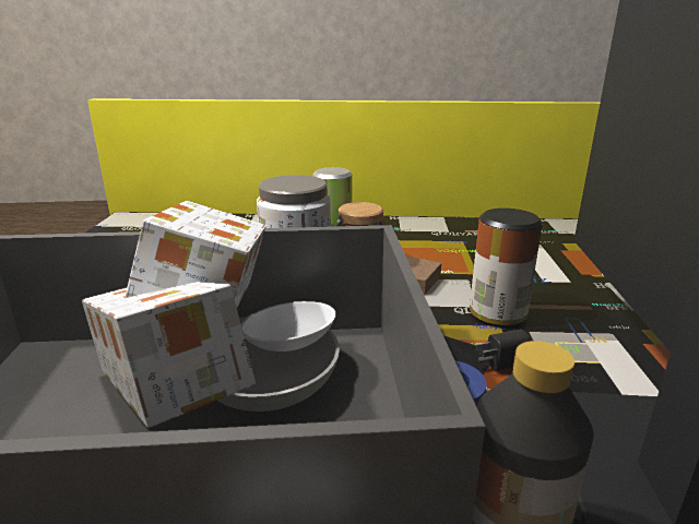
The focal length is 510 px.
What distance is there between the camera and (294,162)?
2.968 feet

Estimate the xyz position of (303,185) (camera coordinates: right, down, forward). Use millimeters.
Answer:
(-54, -90, 599)

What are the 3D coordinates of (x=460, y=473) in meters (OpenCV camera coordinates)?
(0.058, 0.110, 0.267)

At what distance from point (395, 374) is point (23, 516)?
0.301m

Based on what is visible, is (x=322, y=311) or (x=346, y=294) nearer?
(x=322, y=311)

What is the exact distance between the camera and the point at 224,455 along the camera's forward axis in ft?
0.819

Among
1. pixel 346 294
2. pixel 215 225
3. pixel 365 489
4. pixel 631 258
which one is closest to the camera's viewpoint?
pixel 365 489

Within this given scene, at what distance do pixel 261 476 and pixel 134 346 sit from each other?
0.342ft

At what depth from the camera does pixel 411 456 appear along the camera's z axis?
0.260 meters

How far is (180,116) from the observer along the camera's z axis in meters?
0.881

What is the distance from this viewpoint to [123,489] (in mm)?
253

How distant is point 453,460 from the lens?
26.3 centimetres

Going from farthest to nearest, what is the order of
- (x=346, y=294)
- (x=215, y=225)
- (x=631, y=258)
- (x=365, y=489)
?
1. (x=346, y=294)
2. (x=631, y=258)
3. (x=215, y=225)
4. (x=365, y=489)

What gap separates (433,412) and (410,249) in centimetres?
47.6

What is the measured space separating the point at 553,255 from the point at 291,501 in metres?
0.617

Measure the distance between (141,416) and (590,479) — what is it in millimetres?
309

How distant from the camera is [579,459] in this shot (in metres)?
0.271

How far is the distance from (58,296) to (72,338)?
5.1 cm

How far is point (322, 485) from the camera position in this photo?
263 millimetres

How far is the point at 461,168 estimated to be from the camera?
89.7cm

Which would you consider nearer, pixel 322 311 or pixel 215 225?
pixel 215 225

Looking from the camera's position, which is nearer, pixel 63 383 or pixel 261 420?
pixel 261 420

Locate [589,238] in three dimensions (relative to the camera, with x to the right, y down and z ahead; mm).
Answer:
(261, -26, 557)
